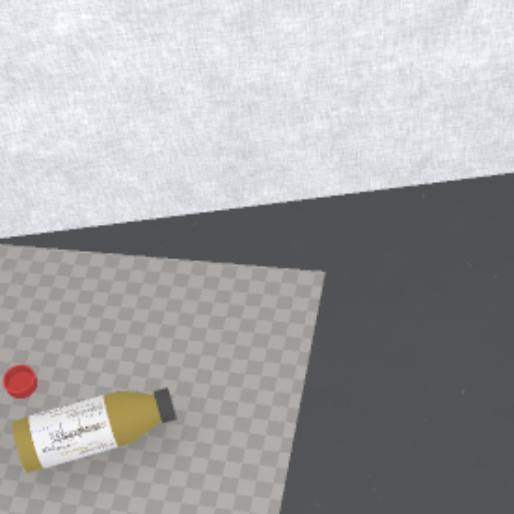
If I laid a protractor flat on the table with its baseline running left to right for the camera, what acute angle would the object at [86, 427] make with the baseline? 15°.
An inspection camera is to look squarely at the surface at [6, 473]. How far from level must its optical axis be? 90°.
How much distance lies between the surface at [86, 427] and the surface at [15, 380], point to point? 4.8 inches.
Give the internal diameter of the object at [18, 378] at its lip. 1.1 inches.
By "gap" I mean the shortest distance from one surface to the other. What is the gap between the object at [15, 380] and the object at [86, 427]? 1.6 inches.
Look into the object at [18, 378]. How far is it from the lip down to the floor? 0.4 inches.
